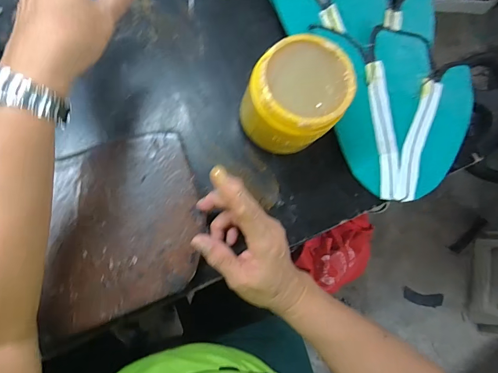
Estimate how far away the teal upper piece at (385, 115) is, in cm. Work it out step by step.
Edge pixels: (387, 29), (387, 200)
Physical size ≈ 20.0 cm
Size in the image = 200 - 29 = 171 px
Focal length ≈ 350 px
Distance = focal length * physical size / size in the image = 350 * 20.0 / 171 = 40.9 cm
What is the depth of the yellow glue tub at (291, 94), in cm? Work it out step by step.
Edge pixels: (297, 34), (297, 151)
Physical size ≈ 11.9 cm
Size in the image = 151 - 34 = 117 px
Distance = focal length * physical size / size in the image = 350 * 11.9 / 117 = 35.6 cm
